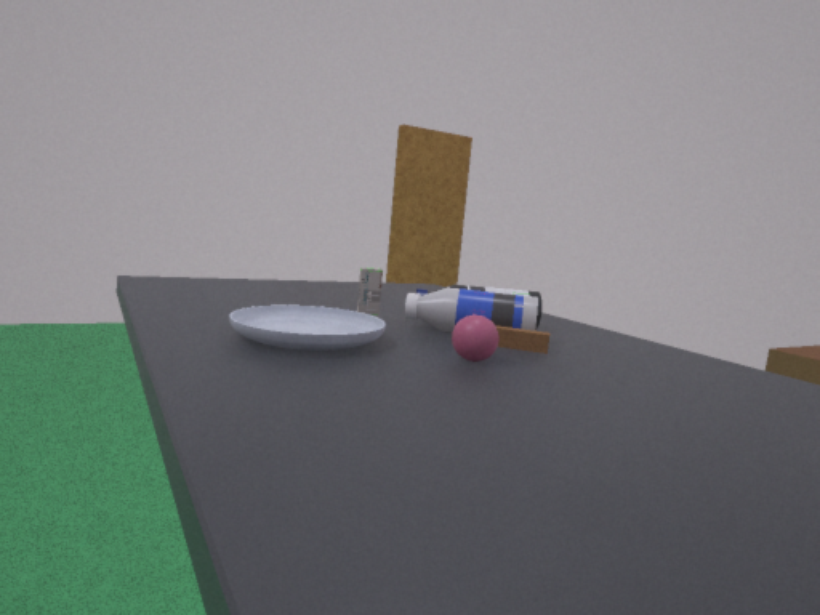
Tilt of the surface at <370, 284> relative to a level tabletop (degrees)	90 degrees
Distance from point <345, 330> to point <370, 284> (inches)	4 in
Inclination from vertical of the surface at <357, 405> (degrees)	90 degrees
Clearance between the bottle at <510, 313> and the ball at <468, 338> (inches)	3 in
